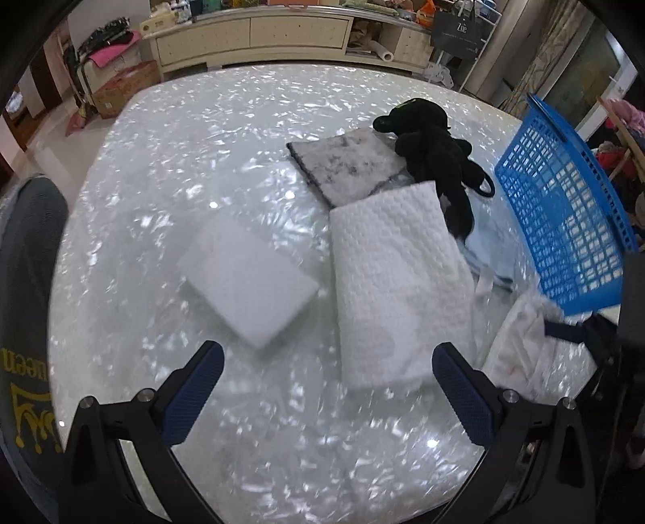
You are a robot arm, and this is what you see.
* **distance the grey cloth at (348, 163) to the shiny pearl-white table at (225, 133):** 0.138 m.
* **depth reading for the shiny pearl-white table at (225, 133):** 0.221 m.
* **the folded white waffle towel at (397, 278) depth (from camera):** 0.146 m.
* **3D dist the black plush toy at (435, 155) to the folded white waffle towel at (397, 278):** 0.128 m.
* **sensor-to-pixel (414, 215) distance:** 0.153 m.
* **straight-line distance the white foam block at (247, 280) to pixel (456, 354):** 0.125 m.
